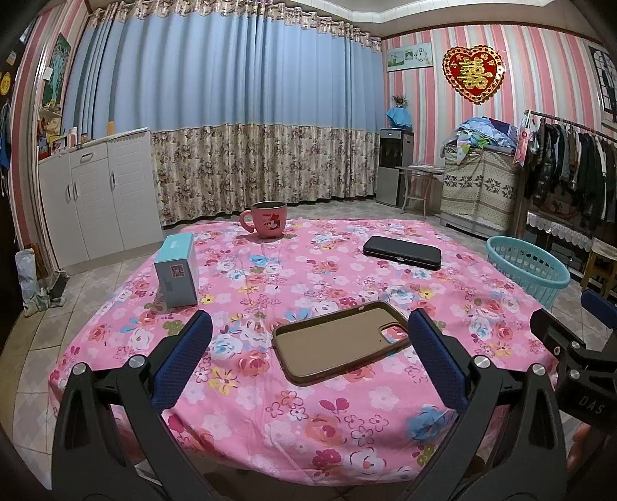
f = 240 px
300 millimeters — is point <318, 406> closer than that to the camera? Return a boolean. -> True
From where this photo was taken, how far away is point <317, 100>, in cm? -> Roughly 245.4 centimeters.
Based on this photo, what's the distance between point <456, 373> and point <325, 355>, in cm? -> Roughly 17.2 centimeters.
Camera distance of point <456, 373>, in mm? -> Roughly 60 millimeters.
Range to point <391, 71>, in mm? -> Roughly 2639 millimeters.
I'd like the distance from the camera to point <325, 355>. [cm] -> Roughly 21.6 centimeters.
